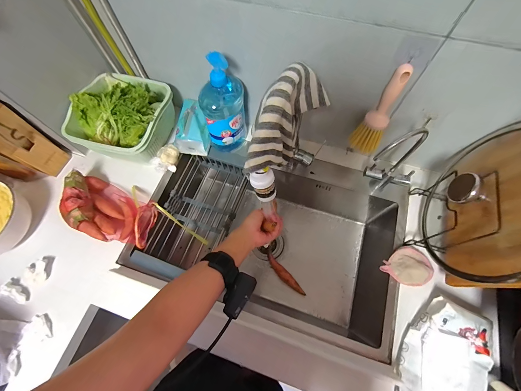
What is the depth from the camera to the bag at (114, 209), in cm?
60.5
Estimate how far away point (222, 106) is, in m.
0.55
